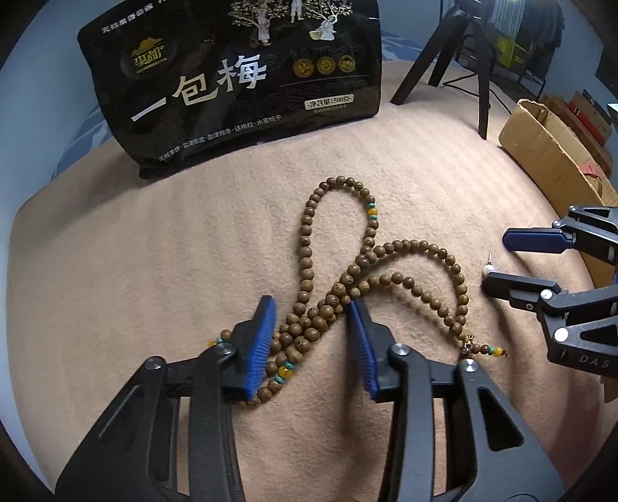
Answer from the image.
- lens-to-earring at pixel (488, 267) distance: 0.125m
- the point at (256, 345) z-depth: 0.077m
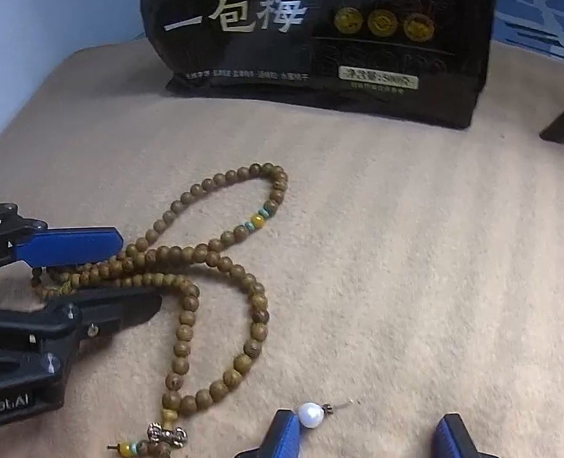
- lens-to-white pearl earring at pixel (312, 415) distance: 0.111m
- the point at (492, 275) z-depth: 0.134m
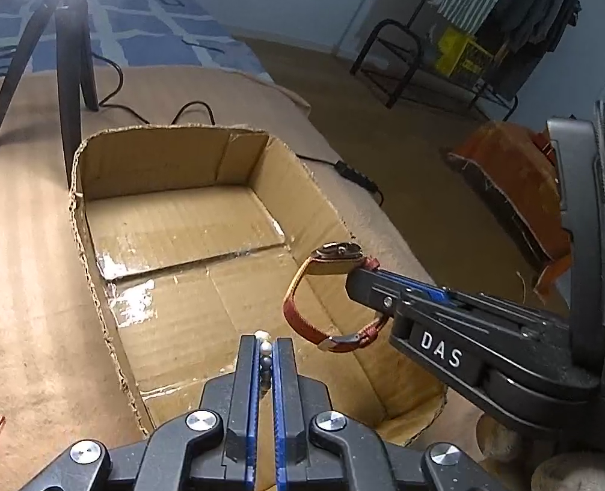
- lens-to-point at (147, 2) distance: 0.657m
- the point at (461, 135) z-depth: 1.959m
